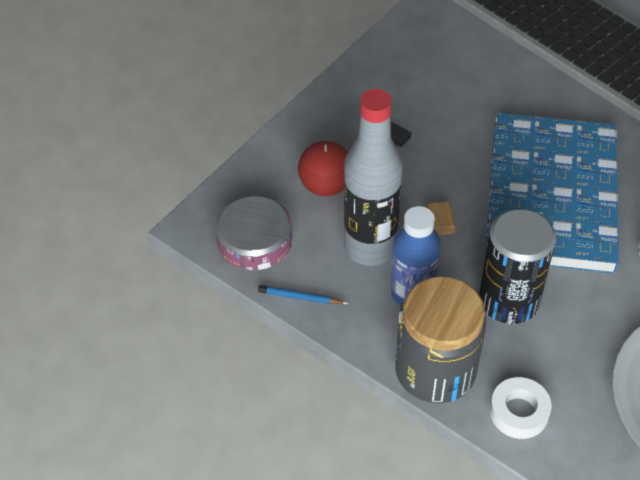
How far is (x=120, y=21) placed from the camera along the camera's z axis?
2.527m

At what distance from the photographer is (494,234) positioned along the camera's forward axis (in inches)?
43.47

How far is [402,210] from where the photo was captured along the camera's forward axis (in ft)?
4.202

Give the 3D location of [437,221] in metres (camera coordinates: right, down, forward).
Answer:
(0.133, -0.021, 1.251)

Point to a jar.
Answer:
[440,339]

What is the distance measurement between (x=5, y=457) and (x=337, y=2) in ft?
4.209

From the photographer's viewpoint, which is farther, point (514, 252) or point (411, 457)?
point (411, 457)

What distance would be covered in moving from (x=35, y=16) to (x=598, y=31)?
1520 millimetres

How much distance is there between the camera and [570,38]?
1429 millimetres

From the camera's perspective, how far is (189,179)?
2.234m

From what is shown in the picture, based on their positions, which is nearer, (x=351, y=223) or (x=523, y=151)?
(x=351, y=223)

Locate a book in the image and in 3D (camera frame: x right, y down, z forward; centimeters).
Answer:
(560, 184), at (27.8, -6.4, 127.6)

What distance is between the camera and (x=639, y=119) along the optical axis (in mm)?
1358

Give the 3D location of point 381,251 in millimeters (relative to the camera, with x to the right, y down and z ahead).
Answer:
(68, 13, 1215)

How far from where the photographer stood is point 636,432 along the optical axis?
3.548 ft

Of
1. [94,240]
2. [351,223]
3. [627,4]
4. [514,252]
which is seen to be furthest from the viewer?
[94,240]

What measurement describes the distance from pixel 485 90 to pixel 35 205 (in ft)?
3.677

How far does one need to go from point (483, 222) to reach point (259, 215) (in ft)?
0.845

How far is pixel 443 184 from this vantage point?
4.278 feet
